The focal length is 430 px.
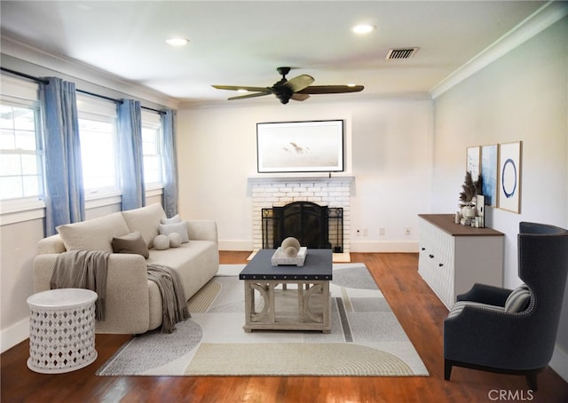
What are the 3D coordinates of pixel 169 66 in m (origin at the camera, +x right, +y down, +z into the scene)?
(-1.14, -1.35, 4.31)

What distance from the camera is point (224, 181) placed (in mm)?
6828

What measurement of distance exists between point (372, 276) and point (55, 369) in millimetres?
3471

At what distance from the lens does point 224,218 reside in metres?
6.87

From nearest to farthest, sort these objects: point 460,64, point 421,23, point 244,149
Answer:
point 421,23 → point 460,64 → point 244,149

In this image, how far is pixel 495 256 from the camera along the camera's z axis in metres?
3.65

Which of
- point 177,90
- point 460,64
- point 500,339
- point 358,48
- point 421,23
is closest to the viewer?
point 500,339

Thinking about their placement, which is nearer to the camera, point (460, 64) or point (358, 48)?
point (358, 48)

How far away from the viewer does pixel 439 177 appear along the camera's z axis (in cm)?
595

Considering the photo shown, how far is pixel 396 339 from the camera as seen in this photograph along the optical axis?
10.8 feet

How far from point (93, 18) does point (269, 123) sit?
151 inches

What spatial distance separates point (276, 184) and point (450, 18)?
3992 mm

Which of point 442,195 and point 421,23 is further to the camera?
point 442,195

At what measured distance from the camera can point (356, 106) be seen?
6441mm

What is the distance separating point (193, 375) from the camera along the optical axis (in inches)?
110

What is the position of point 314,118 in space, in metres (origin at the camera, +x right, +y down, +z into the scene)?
(0.46, -1.25, 6.50)

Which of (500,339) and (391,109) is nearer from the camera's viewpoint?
(500,339)

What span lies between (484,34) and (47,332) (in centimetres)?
384

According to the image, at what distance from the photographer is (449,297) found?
3900 mm

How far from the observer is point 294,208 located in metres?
6.57

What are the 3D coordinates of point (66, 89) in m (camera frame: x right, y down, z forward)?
(-2.02, -1.04, 4.00)

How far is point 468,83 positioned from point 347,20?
228cm

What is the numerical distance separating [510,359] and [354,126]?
4482 millimetres
